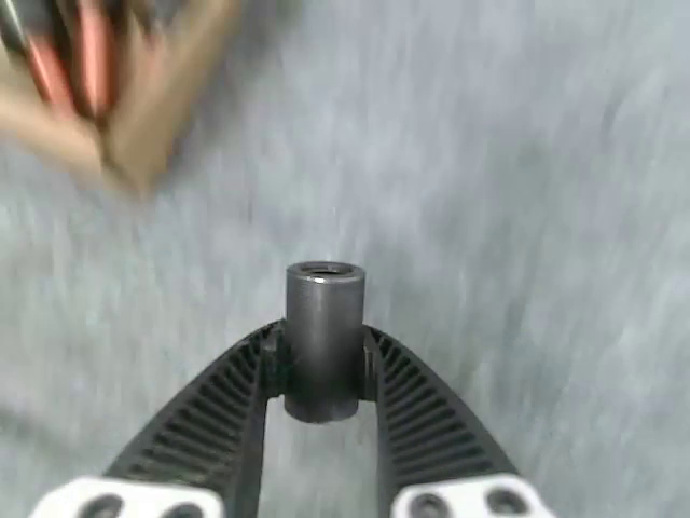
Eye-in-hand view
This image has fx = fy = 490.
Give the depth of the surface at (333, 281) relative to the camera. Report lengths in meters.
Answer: about 0.114 meters
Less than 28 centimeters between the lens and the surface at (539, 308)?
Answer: yep
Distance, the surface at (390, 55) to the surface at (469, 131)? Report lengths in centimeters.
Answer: about 4.5 centimeters
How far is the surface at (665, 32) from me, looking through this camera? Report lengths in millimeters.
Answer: about 228 millimeters
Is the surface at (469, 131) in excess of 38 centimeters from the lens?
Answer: nope
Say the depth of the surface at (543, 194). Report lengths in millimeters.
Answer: about 194 millimeters
